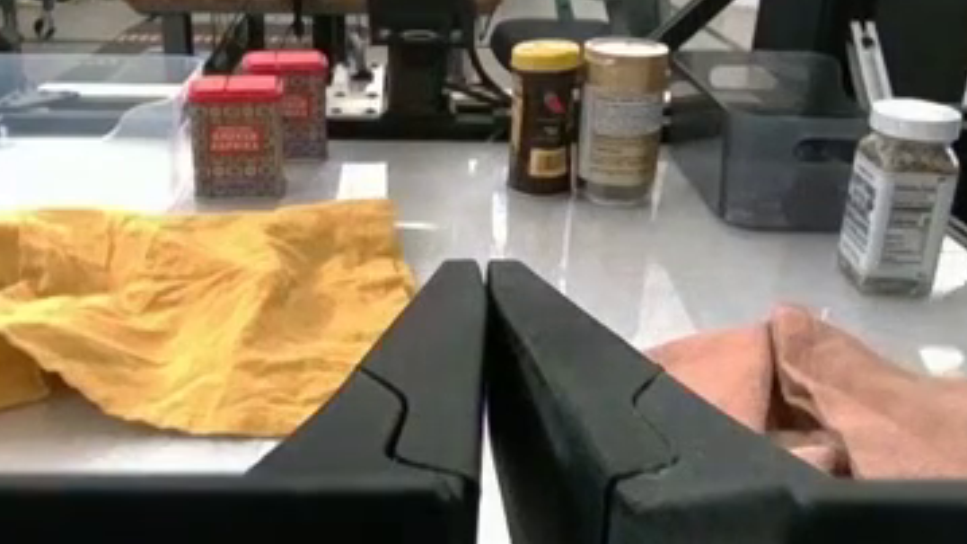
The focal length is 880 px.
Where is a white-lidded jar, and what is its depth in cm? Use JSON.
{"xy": [903, 181], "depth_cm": 48.0}
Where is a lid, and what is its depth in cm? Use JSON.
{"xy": [917, 119], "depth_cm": 46.9}
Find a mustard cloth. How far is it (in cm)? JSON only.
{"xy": [203, 319], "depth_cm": 45.5}
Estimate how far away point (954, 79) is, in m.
3.022
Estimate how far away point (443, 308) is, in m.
0.089
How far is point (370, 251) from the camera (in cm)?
53.2
